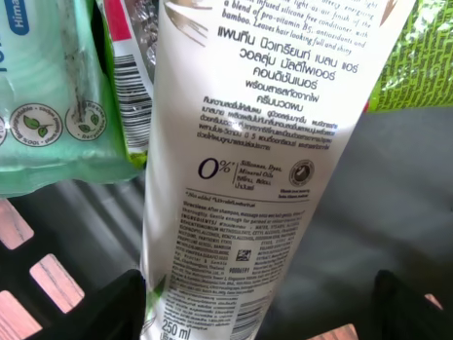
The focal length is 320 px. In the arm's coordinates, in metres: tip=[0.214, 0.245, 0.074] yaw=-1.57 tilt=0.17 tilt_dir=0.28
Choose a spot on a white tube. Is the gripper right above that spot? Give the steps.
White tube: pixel (245, 195)
Spot straight below the gripper: (252, 277)
Offset right in the picture ≈ -0.002 m
Offset up in the picture ≈ 0.029 m
Picture right, in the arm's axes = (cos(yaw), sin(yaw)) = (cos(-1.57), sin(-1.57)) = (0.001, -1.000)
Picture up, in the arm's axes = (-sin(yaw), cos(yaw)) = (1.000, 0.001)
Move = offset right · picture right + offset up · picture up = -0.002 · (0.001, -1.000) + 0.029 · (1.000, 0.001) = (0.029, 0.002) m
New position = tip + move = (0.214, 0.245) + (0.029, 0.002) = (0.243, 0.247) m
Distance to move = √(0.029² + 0.002²) = 0.029 m
Lined up (within 0.02 m)? 0.029 ≥ 0.02, so no
